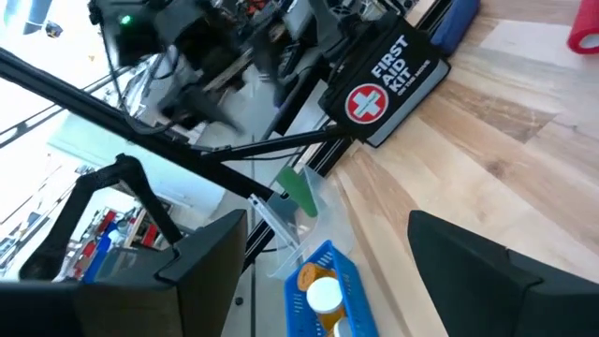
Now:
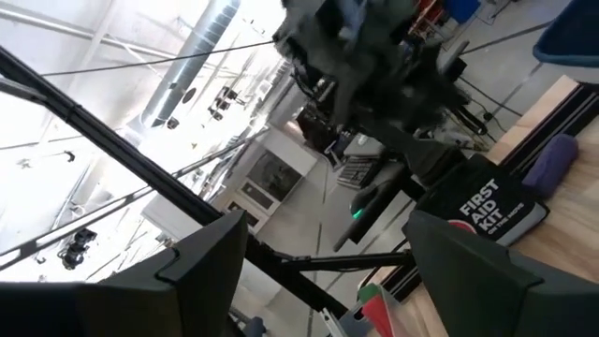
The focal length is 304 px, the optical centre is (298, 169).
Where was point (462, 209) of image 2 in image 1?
[374, 71]
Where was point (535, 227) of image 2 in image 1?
[438, 85]
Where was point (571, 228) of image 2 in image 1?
[467, 79]
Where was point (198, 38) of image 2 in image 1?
out of view
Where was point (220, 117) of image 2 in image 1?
hidden
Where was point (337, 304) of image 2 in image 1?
[264, 189]
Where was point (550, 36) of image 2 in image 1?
out of view
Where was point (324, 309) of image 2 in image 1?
[252, 195]
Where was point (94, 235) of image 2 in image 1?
out of view
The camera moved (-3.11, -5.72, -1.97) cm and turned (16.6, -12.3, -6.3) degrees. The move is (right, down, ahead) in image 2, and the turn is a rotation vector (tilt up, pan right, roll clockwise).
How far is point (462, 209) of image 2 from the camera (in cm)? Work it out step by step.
Match in image 1: (374, 71)
Lens distortion: small
Corrected for the turn = (374, 71) rotated by (-16.6, 12.3, 6.3) degrees = (449, 171)
Disparity in y = 171 - 209 = -38 px
Pixels from centre = 171 - 169 = 2 px
Depth = (focal length * move down - pixels from centre * move ahead) / disparity = (304 * (-5.72) - 2 * (-1.97)) / (-38) = (-1738.88 - (-3.94)) / (-38) = -1734.94 / (-38) = 45.7 cm
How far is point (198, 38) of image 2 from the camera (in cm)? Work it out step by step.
Match in image 1: out of view, so can't triangulate
Estimated depth ~ 335.0 cm
